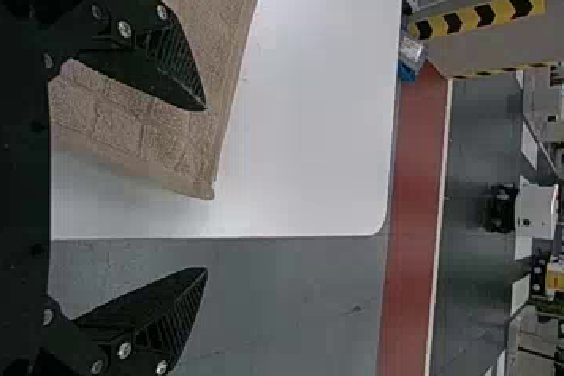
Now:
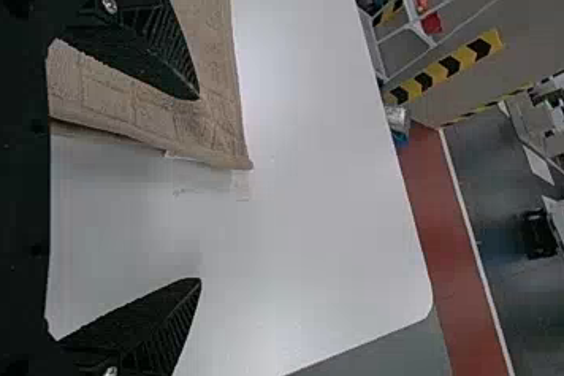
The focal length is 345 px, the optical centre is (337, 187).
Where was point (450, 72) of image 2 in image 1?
[482, 22]
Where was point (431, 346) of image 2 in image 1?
[371, 272]
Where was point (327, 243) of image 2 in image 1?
[306, 145]
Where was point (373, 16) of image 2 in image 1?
out of view
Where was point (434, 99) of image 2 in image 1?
[456, 46]
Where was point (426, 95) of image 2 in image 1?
[449, 40]
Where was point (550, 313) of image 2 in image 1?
[483, 276]
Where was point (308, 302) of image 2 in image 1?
[275, 188]
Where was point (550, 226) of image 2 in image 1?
[515, 204]
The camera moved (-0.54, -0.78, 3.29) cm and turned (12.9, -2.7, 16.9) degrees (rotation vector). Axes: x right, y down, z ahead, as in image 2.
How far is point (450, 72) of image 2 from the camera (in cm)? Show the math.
In image 1: (482, 22)
Lens distortion: small
Corrected for the turn = (482, 22) rotated by (-12.9, 2.7, -16.9) degrees = (448, 73)
Shift in x = 448 - 450 = -2 px, too small to triangulate
Depth ≈ 214.9 cm
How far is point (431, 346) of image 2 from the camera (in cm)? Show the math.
In image 1: (371, 272)
Lens distortion: small
Corrected for the turn = (371, 272) rotated by (-12.9, 2.7, -16.9) degrees = (428, 343)
Shift in x = 428 - 431 = -3 px, too small to triangulate
Depth ≈ 184.6 cm
